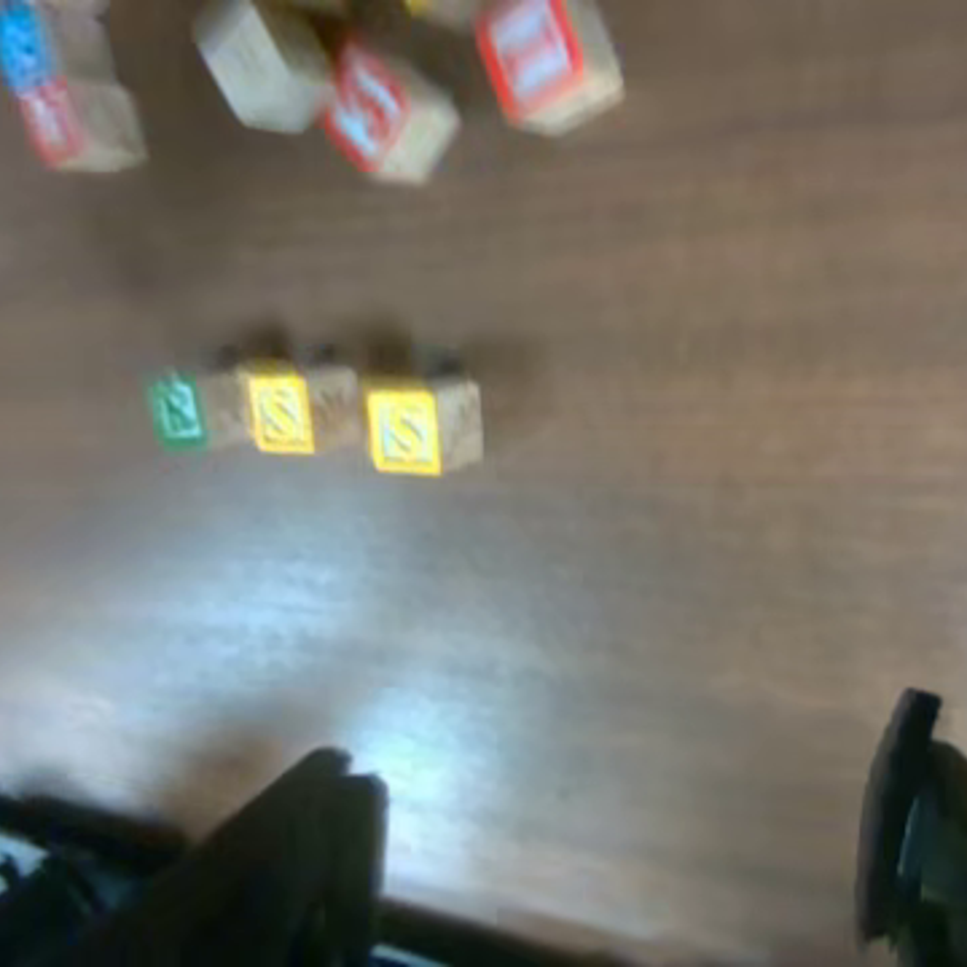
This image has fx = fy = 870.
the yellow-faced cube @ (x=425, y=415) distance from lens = 12 inches.
